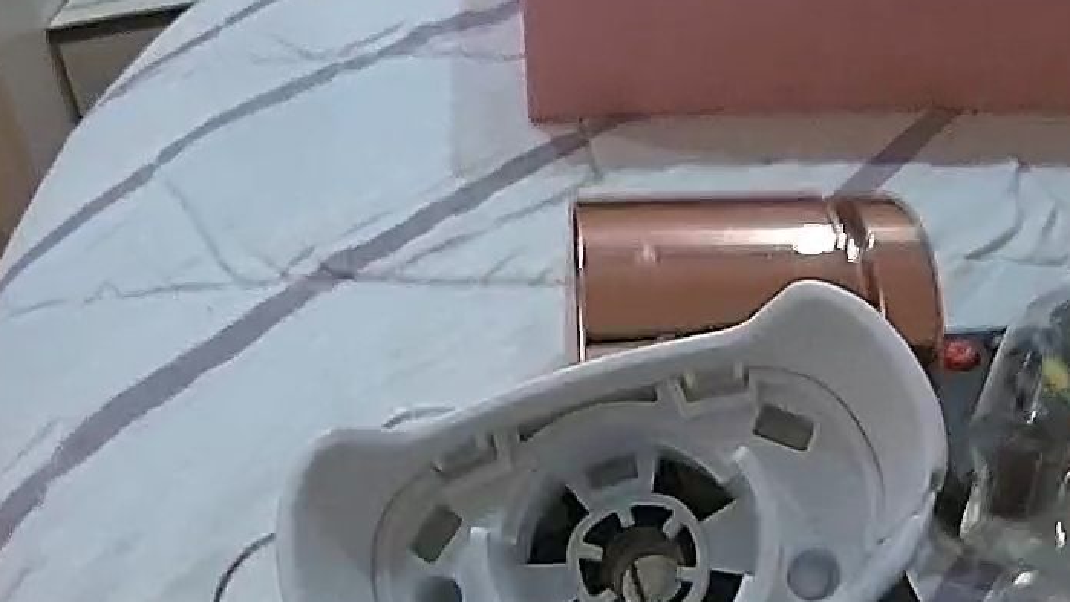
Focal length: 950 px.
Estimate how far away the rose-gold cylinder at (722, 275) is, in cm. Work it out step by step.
Physical size ≈ 5.0 cm
Edge pixels: (575, 273), (937, 280)
Apparent size = √((937 - 575)² + (280 - 273)²) = 362 px
Depth = focal length · physical size / apparent size = 950 · 5.0 / 362 = 13.1 cm
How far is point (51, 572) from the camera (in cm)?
12.9
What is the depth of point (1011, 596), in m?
0.116
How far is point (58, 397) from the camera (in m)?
0.156
